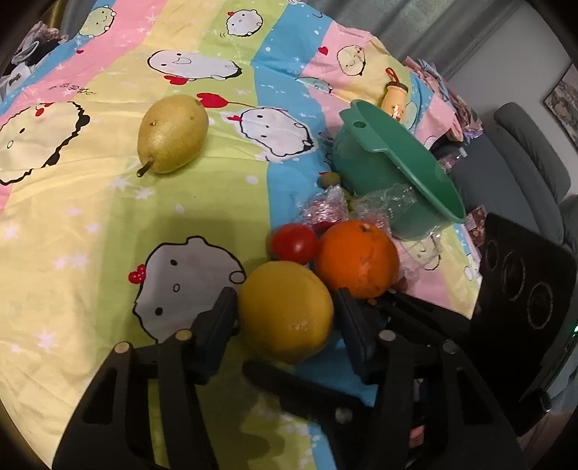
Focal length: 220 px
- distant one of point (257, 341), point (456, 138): point (456, 138)
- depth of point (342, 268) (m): 0.136
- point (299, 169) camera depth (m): 0.221
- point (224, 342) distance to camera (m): 0.086
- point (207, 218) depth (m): 0.148
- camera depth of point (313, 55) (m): 0.384
